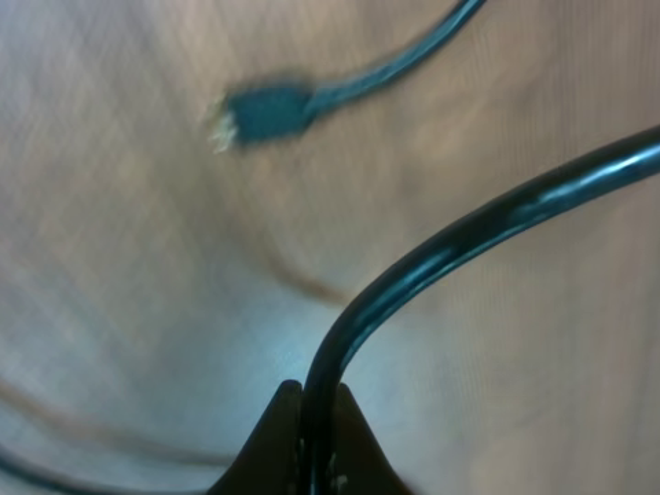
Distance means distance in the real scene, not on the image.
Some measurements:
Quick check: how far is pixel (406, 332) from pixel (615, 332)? around 11.1 cm
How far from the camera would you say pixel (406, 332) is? around 17.6 cm
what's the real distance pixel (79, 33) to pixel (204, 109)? around 3.3 cm
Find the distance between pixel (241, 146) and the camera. around 12.5 cm
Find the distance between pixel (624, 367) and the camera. around 22.8 cm
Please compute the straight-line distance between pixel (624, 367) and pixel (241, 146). around 22.2 cm
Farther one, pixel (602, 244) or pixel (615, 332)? pixel (615, 332)
